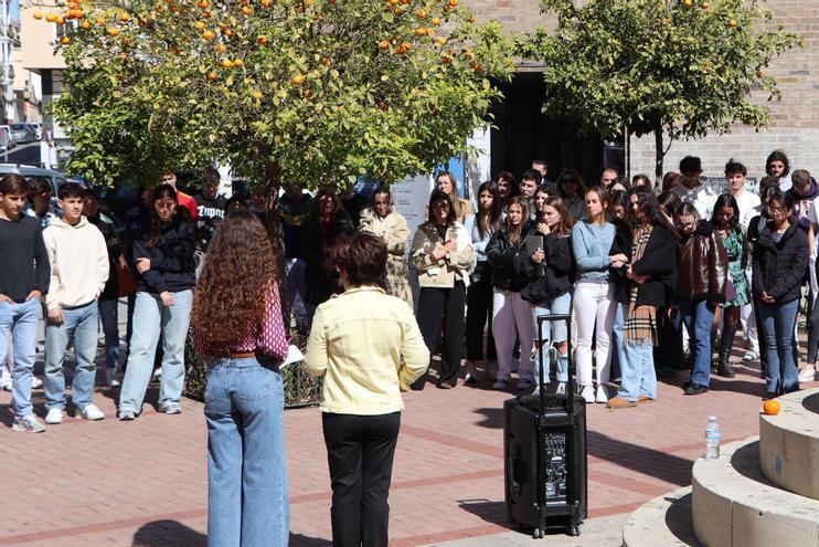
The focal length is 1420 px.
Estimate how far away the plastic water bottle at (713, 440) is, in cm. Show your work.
Edges: (713, 415), (713, 459)
Physical size ≈ 23.8 cm
Size in pixels = 459 - 415 = 44 px
Distance = focal length × physical size / size in pixels = 1420 × 23.8 / 44 = 768.1 cm
